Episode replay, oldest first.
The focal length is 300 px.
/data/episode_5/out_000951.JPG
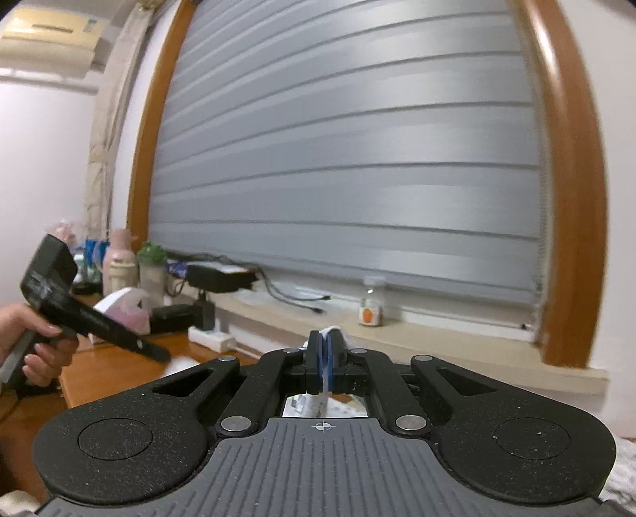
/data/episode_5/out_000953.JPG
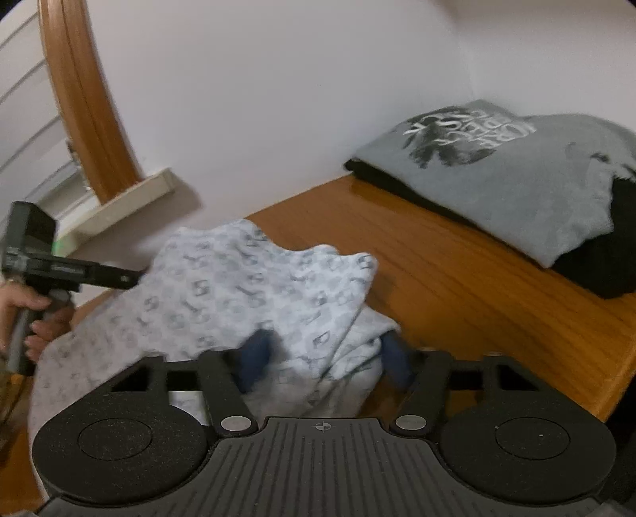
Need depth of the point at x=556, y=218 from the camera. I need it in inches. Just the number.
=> 6.3
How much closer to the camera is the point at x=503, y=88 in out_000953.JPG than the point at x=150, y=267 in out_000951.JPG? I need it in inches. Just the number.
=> 13.6
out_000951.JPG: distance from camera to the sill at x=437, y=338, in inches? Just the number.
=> 18.0
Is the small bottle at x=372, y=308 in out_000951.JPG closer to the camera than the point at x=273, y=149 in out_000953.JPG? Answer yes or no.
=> no
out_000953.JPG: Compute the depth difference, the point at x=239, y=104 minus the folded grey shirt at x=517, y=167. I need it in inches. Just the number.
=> 5.5
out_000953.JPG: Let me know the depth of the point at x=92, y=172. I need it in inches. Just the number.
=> 11.8
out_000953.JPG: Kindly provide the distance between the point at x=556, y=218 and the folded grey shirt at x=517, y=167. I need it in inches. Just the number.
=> 2.8
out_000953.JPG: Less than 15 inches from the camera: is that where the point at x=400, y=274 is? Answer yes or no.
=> yes
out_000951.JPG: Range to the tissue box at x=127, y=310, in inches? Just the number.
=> 22.8
